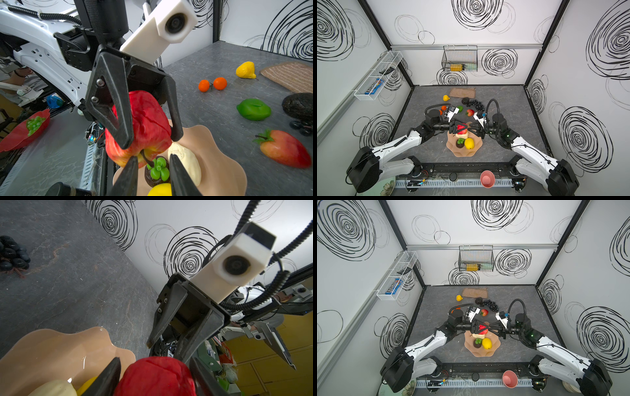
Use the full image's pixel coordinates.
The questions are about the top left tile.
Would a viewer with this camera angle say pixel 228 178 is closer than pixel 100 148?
Yes

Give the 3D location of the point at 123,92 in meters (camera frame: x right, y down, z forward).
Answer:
(-0.026, -0.004, 0.093)

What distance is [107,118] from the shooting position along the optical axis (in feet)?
0.339

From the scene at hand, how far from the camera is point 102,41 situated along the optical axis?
0.578 ft

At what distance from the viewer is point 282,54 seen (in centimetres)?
45.4

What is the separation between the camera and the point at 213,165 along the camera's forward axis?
0.754ft

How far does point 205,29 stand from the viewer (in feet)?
2.304

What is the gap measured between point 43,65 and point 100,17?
0.274 meters

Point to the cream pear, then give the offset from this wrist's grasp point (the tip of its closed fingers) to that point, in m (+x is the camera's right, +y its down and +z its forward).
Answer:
(184, 157), offset (0.065, 0.065, 0.127)

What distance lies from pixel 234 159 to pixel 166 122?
0.826 ft

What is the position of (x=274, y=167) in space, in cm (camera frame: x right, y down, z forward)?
(24.8, 13.5, 22.3)

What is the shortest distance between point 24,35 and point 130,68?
27.9 centimetres

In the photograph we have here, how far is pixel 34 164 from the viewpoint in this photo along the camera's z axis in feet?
1.458

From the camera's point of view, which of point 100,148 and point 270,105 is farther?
point 100,148

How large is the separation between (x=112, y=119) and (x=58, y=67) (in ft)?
1.102

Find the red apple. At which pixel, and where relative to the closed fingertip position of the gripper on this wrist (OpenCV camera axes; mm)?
(147, 122), offset (-4, -29, 4)

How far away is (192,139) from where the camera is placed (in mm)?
276

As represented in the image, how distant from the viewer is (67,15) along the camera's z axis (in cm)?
22.9

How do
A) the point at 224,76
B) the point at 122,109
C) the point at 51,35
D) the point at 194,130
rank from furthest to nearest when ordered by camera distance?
the point at 224,76 > the point at 194,130 > the point at 51,35 > the point at 122,109
